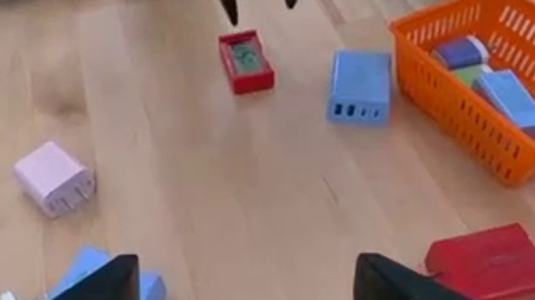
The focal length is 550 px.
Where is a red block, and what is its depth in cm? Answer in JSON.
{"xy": [486, 263], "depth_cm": 31.9}
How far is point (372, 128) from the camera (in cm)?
42.8
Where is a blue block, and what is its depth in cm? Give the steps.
Location: (360, 98)
Endpoints: (330, 86), (391, 89)
Size in the image = √((391 − 330)² + (89 − 86)²) = 61 px
Physical size ≈ 4.5 cm
Distance = focal length × physical size ÷ size in the image = 550 × 4.5 ÷ 61 = 40.6 cm
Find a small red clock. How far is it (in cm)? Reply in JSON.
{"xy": [250, 76], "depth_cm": 45.5}
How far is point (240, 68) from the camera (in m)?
0.47
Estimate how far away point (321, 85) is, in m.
0.46
